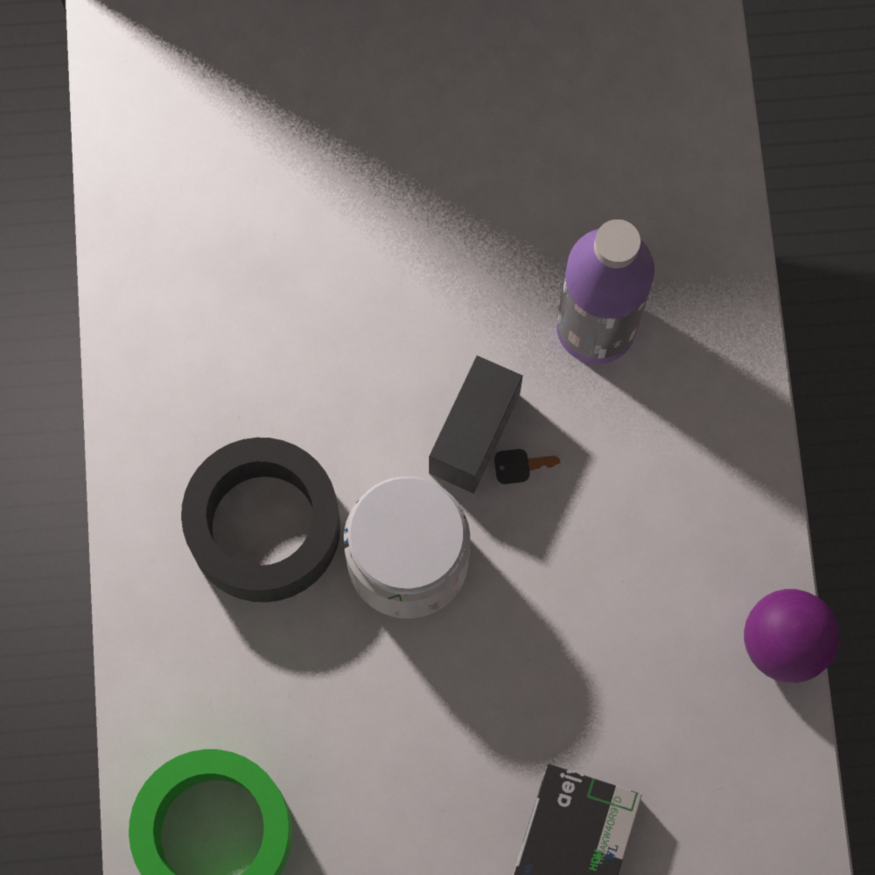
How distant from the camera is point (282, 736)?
1.564 meters

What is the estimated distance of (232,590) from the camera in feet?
5.123

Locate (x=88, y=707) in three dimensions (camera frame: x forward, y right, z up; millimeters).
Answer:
(2345, -374, -289)

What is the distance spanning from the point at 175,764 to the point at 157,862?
6.7 cm

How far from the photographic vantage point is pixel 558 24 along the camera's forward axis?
5.589ft

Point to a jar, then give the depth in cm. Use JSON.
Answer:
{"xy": [407, 547], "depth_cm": 150.2}

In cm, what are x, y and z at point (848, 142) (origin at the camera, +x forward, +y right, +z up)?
(251.3, 47.2, 33.9)

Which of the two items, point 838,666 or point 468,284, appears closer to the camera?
point 468,284

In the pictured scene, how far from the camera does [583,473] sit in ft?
5.293

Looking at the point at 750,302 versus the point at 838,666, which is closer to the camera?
the point at 750,302

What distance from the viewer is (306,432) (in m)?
1.620

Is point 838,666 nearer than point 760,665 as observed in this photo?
No

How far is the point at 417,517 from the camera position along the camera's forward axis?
4.945ft

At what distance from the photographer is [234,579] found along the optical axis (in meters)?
1.543

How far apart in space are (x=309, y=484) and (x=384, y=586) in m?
0.109

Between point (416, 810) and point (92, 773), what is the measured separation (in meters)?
0.858

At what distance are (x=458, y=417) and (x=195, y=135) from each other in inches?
12.46

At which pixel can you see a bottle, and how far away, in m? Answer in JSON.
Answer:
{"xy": [605, 292], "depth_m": 1.495}

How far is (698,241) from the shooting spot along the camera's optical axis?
5.444 ft
